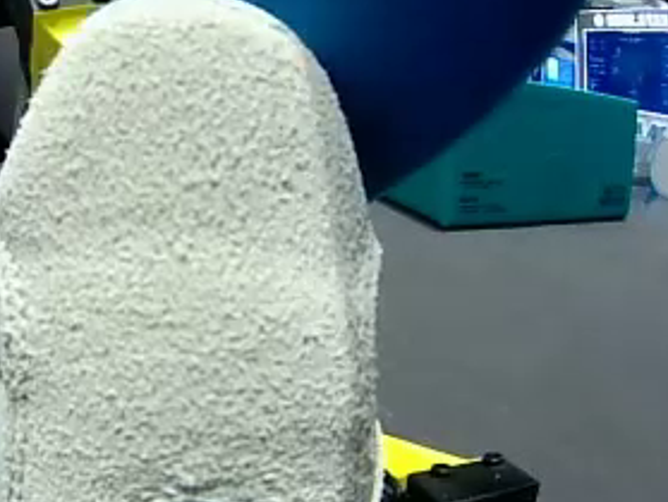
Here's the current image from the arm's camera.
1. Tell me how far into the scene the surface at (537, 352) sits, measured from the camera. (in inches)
10 inches
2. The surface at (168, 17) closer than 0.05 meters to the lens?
no
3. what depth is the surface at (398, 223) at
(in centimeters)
48 centimeters
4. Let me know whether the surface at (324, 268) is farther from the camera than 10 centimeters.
no
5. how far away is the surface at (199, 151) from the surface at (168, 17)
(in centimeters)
2 centimeters
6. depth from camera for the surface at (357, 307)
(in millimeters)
71 millimeters
